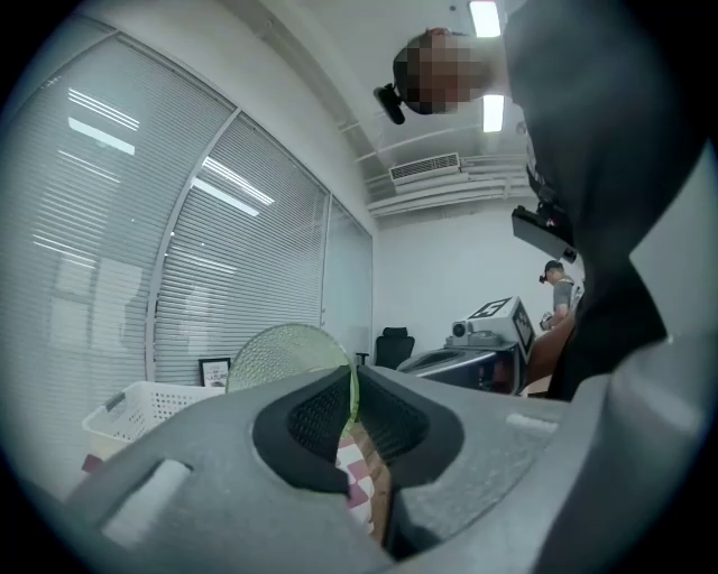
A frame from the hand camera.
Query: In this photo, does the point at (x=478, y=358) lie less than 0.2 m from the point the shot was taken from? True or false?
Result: True.
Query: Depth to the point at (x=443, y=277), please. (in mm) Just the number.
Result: 2169
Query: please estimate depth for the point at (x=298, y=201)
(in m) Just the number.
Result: 1.244
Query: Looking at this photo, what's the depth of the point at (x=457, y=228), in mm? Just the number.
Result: 2246
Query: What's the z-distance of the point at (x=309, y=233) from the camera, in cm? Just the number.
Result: 132.4
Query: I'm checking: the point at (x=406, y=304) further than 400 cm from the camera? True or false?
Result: False.
